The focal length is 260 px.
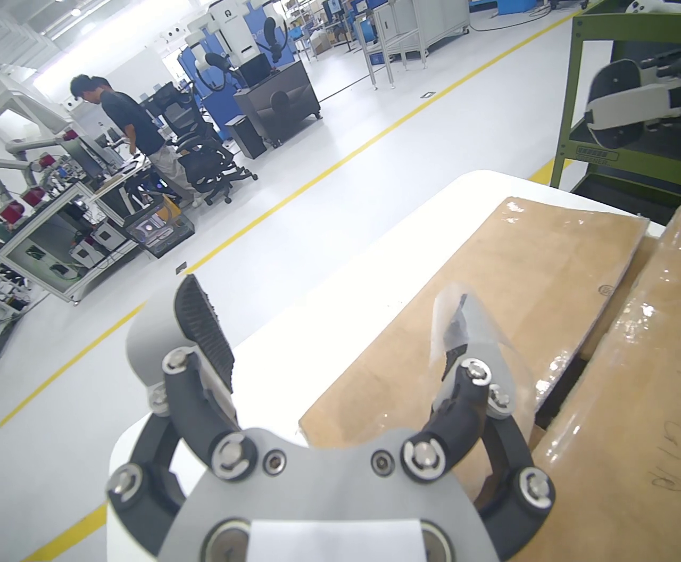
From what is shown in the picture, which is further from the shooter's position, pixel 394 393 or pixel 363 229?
pixel 363 229

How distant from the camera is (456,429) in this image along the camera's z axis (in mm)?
68

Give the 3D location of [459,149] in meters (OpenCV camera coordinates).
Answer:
(0.893, -0.940, 1.731)

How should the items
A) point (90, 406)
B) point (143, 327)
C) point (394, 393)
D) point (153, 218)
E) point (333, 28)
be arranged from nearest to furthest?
point (143, 327) < point (394, 393) < point (90, 406) < point (153, 218) < point (333, 28)

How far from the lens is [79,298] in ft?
9.060

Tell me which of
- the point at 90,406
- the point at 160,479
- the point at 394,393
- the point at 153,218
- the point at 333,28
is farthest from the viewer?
the point at 333,28

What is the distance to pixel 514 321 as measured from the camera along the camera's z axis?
191mm

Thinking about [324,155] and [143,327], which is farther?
[324,155]

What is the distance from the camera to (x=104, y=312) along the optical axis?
91.13 inches

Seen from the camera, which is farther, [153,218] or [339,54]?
[339,54]

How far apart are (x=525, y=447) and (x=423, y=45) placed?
14.109 ft

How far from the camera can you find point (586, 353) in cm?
15.6

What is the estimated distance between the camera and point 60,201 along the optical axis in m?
2.297

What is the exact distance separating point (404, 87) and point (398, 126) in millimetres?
1022

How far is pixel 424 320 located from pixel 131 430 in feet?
2.065

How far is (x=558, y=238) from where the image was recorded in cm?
21.7

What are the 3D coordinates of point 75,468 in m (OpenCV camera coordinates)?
(-1.452, 1.045, 1.281)

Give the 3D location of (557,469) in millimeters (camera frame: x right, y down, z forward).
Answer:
(126, 103, 129)

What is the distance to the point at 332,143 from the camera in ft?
8.614

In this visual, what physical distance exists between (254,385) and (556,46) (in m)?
3.839

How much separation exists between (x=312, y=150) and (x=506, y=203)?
285.5 centimetres

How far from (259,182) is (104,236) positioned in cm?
180.7

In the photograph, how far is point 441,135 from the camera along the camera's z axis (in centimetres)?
192.1
